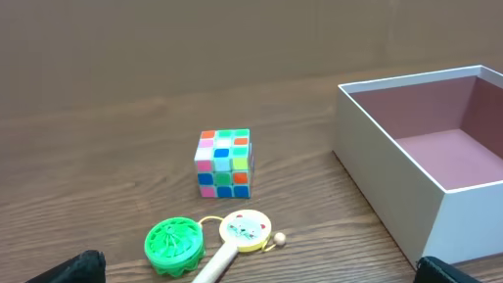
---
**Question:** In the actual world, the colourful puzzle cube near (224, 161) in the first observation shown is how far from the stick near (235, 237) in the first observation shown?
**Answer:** About 8 cm

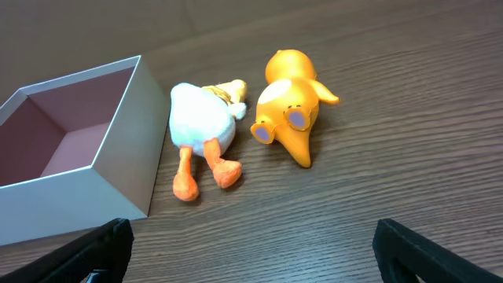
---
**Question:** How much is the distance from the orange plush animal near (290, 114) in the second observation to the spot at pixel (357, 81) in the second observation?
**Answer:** About 16 cm

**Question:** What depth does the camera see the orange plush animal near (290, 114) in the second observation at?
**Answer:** About 24 cm

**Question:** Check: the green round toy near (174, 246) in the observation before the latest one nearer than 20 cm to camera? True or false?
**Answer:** False

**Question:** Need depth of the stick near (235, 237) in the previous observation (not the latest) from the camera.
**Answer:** About 30 cm

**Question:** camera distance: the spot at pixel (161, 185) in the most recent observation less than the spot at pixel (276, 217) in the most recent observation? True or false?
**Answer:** False

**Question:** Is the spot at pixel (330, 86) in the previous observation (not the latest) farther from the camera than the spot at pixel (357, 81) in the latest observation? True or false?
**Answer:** True

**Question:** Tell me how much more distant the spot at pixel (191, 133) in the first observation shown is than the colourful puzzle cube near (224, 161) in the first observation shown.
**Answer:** About 15 cm

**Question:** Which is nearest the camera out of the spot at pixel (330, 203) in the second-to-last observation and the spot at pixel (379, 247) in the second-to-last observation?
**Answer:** The spot at pixel (379, 247) in the second-to-last observation

